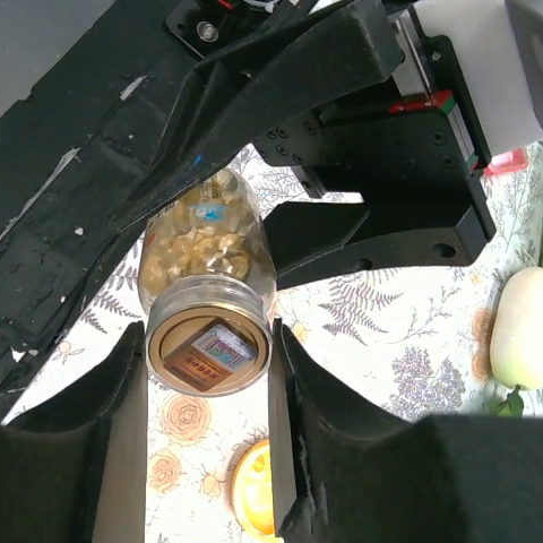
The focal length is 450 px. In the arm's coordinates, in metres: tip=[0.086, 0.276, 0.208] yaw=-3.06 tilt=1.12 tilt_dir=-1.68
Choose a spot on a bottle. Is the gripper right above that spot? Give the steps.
Bottle: pixel (207, 274)
Spot straight below the gripper: (214, 333)
Gap right in the image ~ -0.008 m
Gap up in the image ~ 0.017 m
Image right, in the arm's axes = (cos(yaw), sin(yaw)) = (cos(-3.06), sin(-3.06)) = (-0.997, -0.082)
Image up, in the arm's axes = (-sin(yaw), cos(yaw)) = (0.082, -0.997)
Move = gap right * image right + gap up * image up = -0.008 * (-0.997, -0.082) + 0.017 * (0.082, -0.997) = (0.009, -0.016) m
New position = tip + move = (0.086, 0.276) + (0.009, -0.016) = (0.095, 0.260) m
Length of the move = sqrt(0.009**2 + (-0.016)**2) = 0.018 m
Lined up (within 0.02 m)? 0.018 < 0.02, so yes
